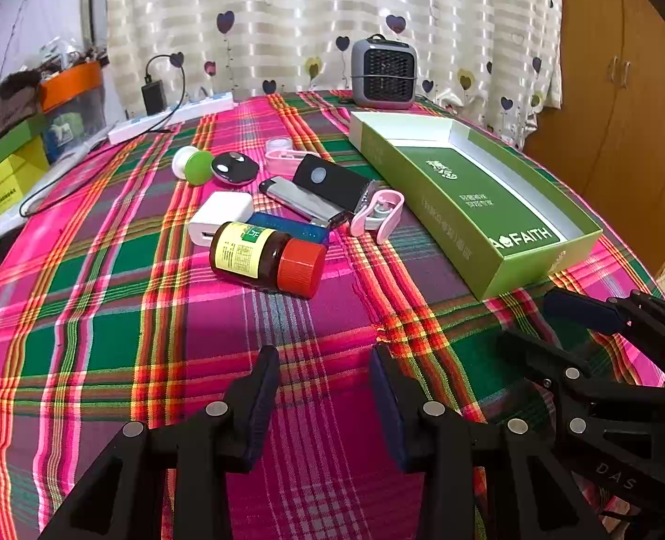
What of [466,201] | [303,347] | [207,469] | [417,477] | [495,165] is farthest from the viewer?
[495,165]

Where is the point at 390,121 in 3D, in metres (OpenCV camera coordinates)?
(0.070, -0.175, 0.303)

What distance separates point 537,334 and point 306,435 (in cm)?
13.9

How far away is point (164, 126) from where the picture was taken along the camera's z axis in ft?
1.360

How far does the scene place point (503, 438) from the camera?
6.2 cm

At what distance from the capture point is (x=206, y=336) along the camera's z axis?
0.434ft

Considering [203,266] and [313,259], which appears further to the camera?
[203,266]

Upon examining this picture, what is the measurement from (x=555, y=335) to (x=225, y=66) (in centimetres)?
81.2

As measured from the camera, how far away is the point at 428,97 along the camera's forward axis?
772mm

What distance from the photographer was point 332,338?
5.33 inches

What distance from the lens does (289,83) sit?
25.57 inches

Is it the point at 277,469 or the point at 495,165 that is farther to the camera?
the point at 495,165

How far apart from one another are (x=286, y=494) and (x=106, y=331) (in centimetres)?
13.3

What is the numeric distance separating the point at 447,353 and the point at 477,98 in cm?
94.8

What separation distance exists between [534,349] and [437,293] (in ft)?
0.214

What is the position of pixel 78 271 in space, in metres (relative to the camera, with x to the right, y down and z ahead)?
(-0.200, -0.001, 0.160)

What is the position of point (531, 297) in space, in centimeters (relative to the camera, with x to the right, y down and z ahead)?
(13.0, 1.7, 15.5)

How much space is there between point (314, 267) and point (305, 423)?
0.070 meters

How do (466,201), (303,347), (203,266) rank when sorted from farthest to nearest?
(466,201), (203,266), (303,347)

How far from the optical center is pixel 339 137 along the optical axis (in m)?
0.325

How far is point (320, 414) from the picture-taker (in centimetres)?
10.8

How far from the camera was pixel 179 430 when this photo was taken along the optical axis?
6.6cm

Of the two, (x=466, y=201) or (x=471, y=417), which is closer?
(x=471, y=417)
